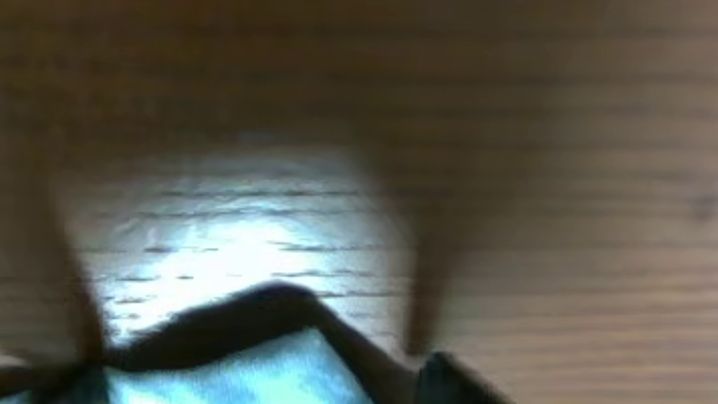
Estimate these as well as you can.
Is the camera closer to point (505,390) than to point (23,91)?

no

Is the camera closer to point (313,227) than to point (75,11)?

no

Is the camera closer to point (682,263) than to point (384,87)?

no

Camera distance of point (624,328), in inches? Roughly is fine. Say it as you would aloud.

four inches

